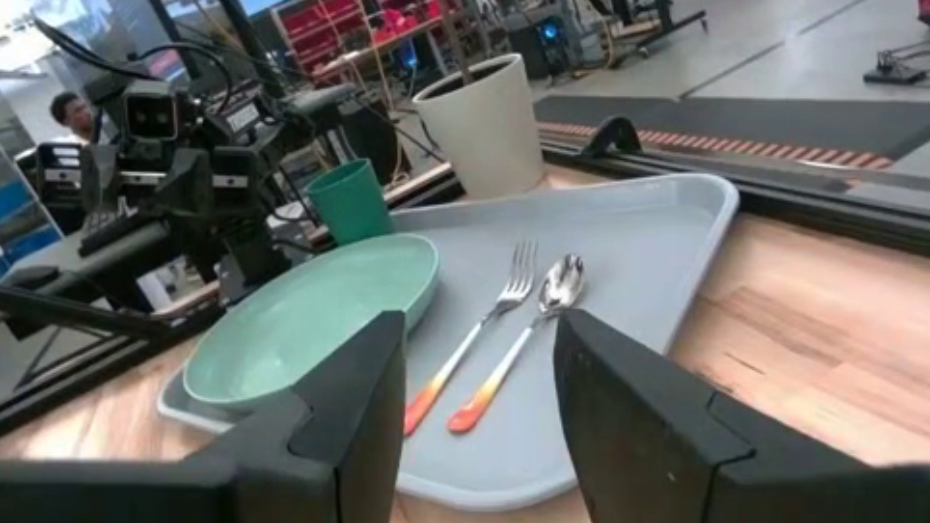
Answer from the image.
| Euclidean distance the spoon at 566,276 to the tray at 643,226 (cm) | 9 |
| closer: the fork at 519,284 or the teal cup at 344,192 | fork |
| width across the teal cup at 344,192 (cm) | 7 |
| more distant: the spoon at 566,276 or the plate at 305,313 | plate |
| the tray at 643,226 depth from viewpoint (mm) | 526 |
